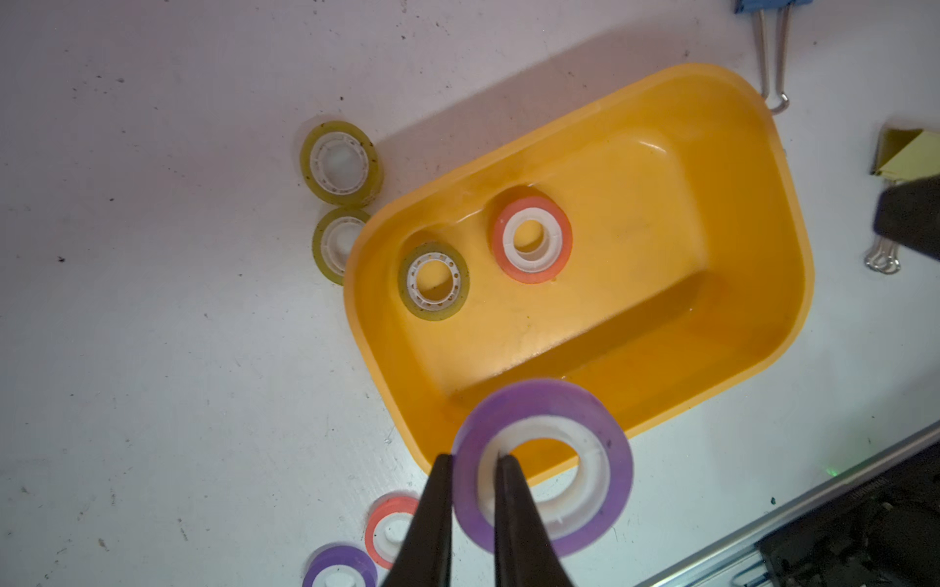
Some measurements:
How far is the yellow storage box at column 660, row 325 located from the orange roll at column 532, row 273? Report lengths in millimeters.
The real-world distance between the yellow storage box and the orange roll at column 532, row 273 is approximately 111 millimetres.
What does the orange roll at column 532, row 273 measure across? Report lengths in millimeters.
From the image, the width of the orange roll at column 532, row 273 is estimated at 53 millimetres.
Which is further off, the yellow storage box or the purple roll at column 540, row 401?
Between the yellow storage box and the purple roll at column 540, row 401, the greater distance from the camera belongs to the yellow storage box.
